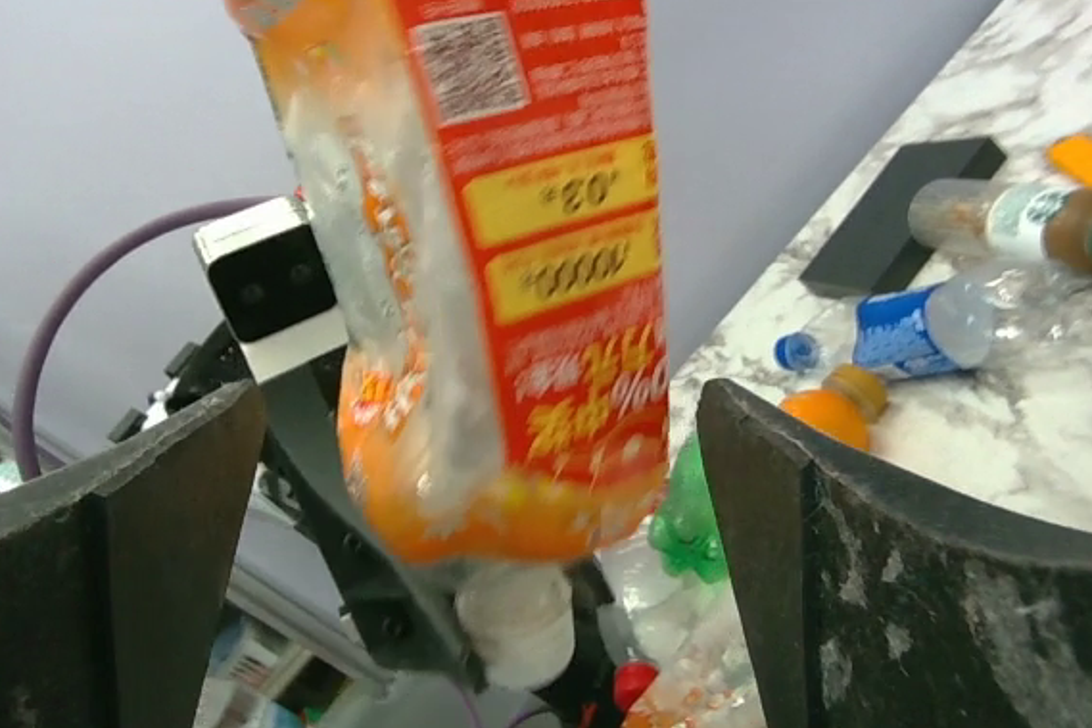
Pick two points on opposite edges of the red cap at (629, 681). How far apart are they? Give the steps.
Physical size ≈ 3.2 cm
Edge pixels: (614, 699), (645, 663)
Apparent size = √((645 - 614)² + (699 - 663)²) = 48 px
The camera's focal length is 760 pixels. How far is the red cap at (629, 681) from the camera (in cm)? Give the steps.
Depth = focal length × physical size / apparent size = 760 × 3.2 / 48 = 50.7 cm
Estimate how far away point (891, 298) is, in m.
0.513
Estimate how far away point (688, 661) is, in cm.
45.8
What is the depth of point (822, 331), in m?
0.639
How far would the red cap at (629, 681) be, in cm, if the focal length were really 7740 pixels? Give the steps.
Depth = focal length × physical size / apparent size = 7740 × 3.2 / 48 = 516.0 cm
